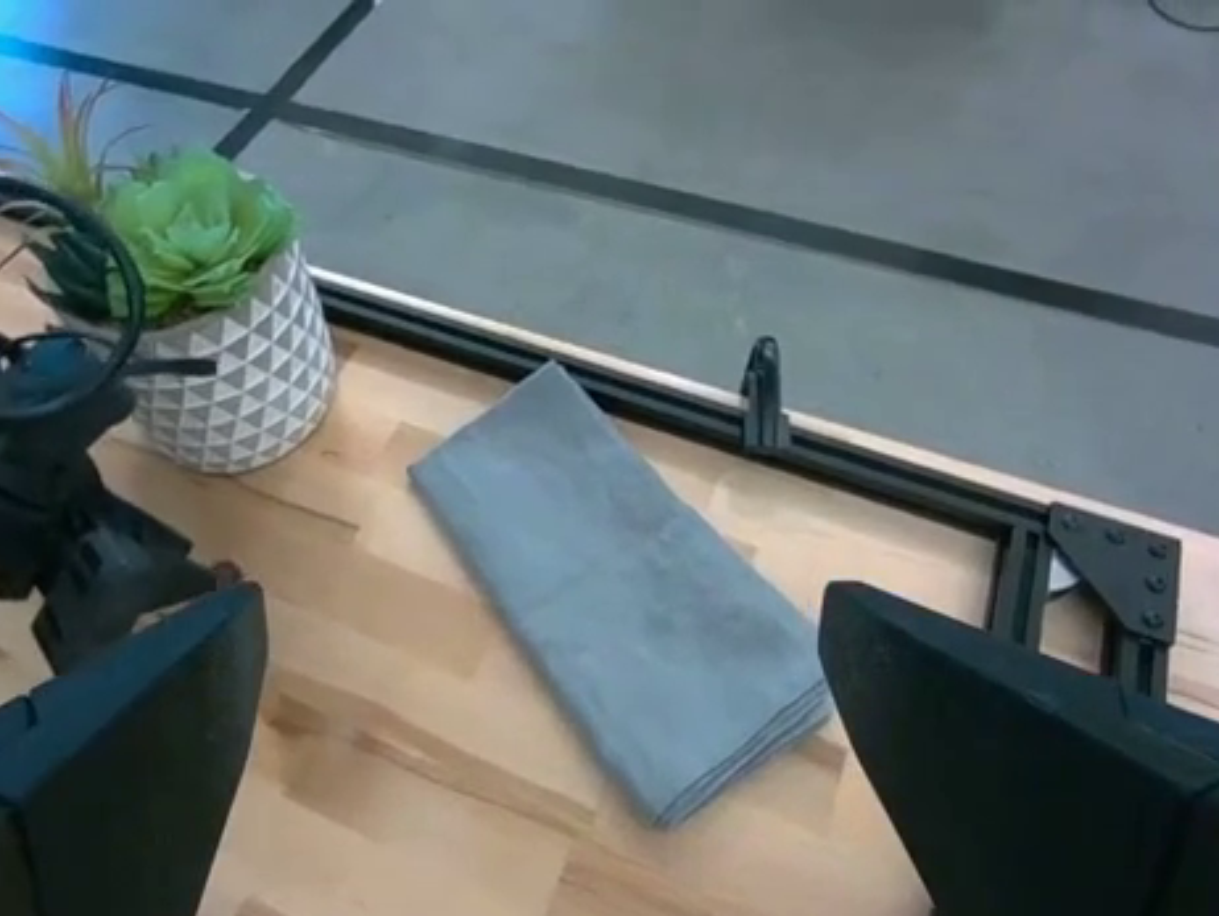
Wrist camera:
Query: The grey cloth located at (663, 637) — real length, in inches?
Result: 9.3
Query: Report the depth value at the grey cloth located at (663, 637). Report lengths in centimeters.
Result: 44.0
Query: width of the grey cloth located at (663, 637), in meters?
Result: 0.120
